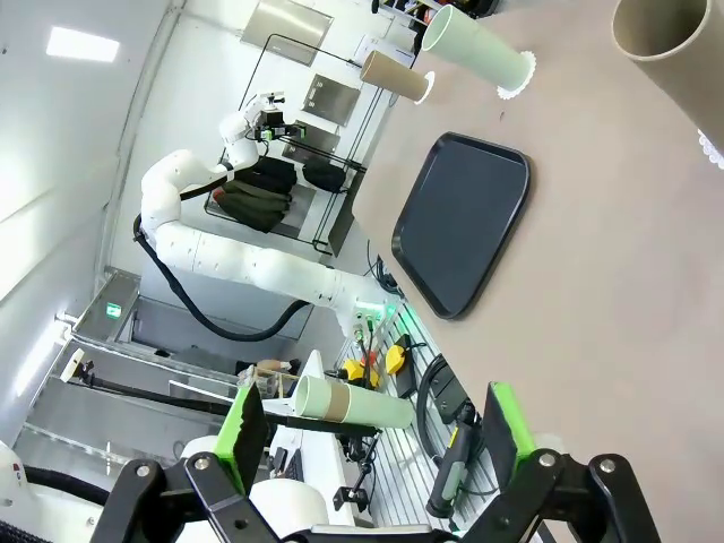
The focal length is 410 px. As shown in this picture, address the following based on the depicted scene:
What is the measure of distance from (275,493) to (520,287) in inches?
14.46

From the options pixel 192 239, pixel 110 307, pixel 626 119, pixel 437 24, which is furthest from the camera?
pixel 110 307

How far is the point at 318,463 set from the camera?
3.647ft

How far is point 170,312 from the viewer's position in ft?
15.102

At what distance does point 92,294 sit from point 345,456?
4.253 meters

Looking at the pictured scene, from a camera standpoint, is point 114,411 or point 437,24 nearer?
point 437,24

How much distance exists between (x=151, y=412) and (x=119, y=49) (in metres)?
3.178

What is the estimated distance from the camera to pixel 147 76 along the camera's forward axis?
338.2 centimetres

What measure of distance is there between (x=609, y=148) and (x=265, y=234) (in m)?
4.308

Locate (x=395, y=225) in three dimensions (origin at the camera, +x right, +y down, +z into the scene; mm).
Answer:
(66, -120, 834)

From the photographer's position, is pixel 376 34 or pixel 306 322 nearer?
pixel 376 34

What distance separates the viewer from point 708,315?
0.242m

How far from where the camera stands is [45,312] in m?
2.967

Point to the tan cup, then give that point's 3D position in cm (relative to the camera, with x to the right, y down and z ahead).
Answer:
(668, 39), at (22.9, -18.4, 20.3)

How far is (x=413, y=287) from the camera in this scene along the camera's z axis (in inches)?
28.32

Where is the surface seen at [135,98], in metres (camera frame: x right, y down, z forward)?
(-2.327, -1.889, 3.424)

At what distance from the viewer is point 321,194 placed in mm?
4549

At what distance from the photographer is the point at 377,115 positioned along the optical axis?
167.29 inches
